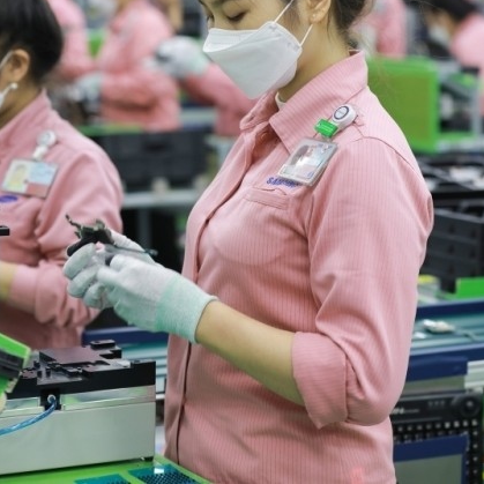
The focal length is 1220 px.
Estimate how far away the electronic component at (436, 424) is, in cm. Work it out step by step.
Opposite edges: (393, 435), (483, 435)
Physical size: about 19.8 cm
Apparent size = 483 - 393 = 90 px
Distance = focal length * physical size / apparent size = 1220 * 19.8 / 90 = 268.4 cm
